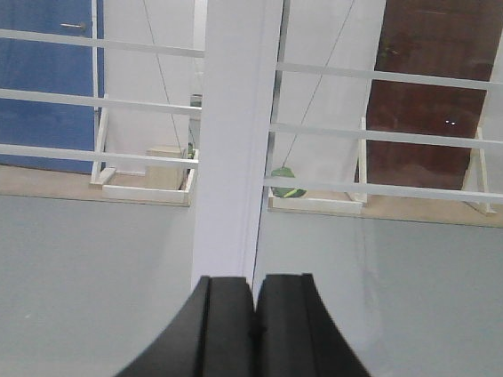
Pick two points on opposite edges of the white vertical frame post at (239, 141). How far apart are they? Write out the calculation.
Physical size ≈ 7.5 cm
Edges: (200, 139), (267, 144)
Size in pixels = √((267 − 200)² + (144 − 139)²) = 67 px
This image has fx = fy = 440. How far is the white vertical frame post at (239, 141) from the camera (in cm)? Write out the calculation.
Distance from the camera = focal length × physical size / size in pixels = 440 × 7.5 / 67 = 49.3 cm
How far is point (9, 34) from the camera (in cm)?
48.3
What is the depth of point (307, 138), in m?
0.51
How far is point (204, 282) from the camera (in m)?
0.11
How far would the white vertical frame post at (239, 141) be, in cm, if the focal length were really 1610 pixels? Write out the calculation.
Distance from the camera = focal length × physical size / size in pixels = 1610 × 7.5 / 67 = 180.2 cm
